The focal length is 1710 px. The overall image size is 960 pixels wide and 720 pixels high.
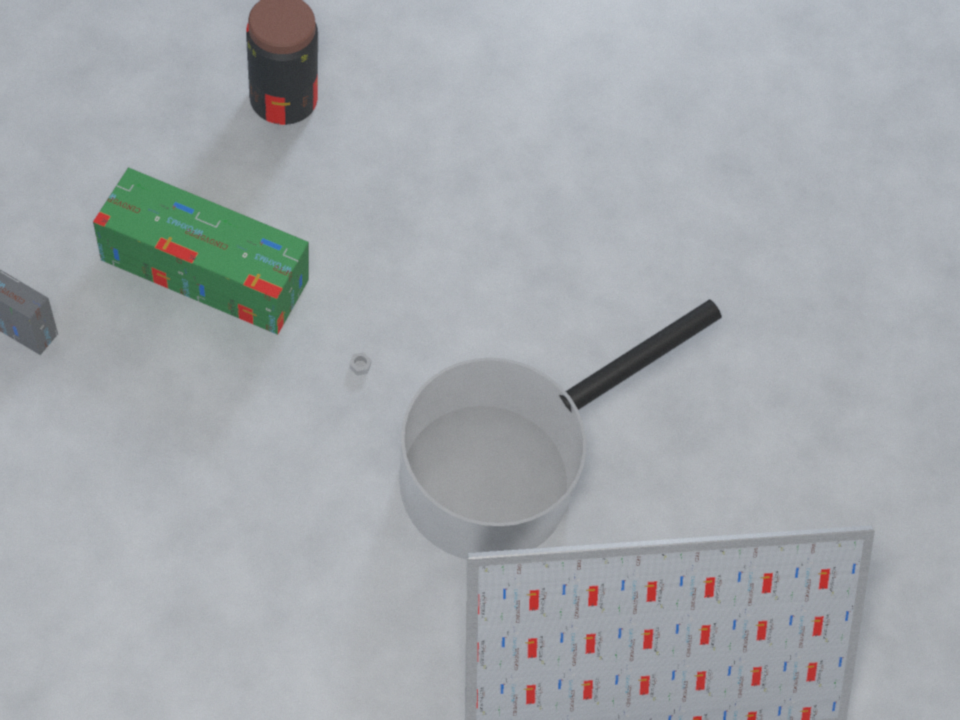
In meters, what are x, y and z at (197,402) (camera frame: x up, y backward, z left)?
(-0.041, -1.657, 0.274)

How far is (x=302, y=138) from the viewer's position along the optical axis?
1.81 meters

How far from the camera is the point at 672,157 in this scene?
1.84 m

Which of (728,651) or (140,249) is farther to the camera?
(140,249)

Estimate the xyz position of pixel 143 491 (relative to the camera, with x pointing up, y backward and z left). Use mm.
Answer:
(-124, -1609, 317)

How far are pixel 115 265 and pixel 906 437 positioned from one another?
810 mm

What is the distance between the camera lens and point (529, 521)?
5.009 feet

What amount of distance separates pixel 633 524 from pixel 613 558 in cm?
21.7

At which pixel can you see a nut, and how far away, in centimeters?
(360,358), 168.9 centimeters

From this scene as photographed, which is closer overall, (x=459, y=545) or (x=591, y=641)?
(x=591, y=641)

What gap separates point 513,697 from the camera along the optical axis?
1.48m

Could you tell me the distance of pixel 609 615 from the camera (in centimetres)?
145.0

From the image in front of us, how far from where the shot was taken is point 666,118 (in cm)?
186.6

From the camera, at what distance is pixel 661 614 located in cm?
145.8

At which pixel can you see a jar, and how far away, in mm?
(282,60), 1715 mm

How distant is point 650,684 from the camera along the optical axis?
1493 millimetres

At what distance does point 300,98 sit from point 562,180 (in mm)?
289

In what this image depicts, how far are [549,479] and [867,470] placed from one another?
1.042 feet

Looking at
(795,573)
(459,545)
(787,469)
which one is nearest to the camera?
(795,573)
